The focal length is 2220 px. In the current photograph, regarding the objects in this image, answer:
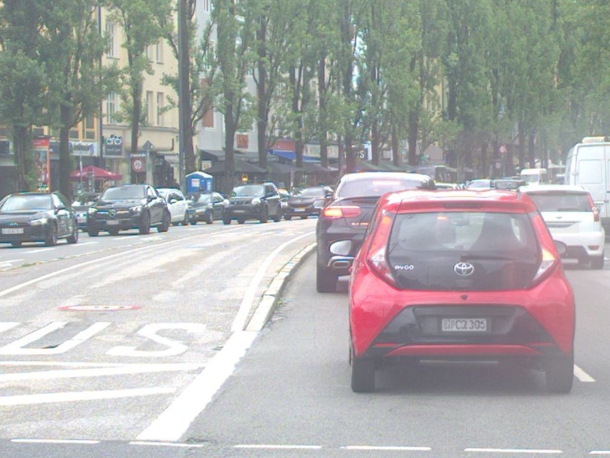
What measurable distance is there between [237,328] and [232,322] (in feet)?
2.97

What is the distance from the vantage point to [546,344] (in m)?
15.3

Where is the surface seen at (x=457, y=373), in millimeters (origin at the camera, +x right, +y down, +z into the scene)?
(1079, 1015, 15655)

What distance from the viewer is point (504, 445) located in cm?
1302

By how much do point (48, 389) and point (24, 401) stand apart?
1085mm

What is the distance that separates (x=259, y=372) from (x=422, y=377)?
8.16 feet

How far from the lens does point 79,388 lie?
16531mm

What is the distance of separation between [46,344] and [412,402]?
621 cm

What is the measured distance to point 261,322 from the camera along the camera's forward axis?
2355 centimetres

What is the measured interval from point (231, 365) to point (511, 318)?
3929 millimetres

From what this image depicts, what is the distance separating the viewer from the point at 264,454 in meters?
12.6

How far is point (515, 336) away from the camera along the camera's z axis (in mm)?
15286

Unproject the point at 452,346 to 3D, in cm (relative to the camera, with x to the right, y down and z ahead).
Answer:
(101, 80, 1514)

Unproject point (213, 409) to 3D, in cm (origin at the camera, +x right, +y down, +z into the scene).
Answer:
(-62, 121, 1505)

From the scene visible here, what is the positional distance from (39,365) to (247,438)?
5346 mm

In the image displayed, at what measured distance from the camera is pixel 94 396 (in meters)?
15.9

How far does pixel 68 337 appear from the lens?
21.9m

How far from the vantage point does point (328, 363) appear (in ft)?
61.4
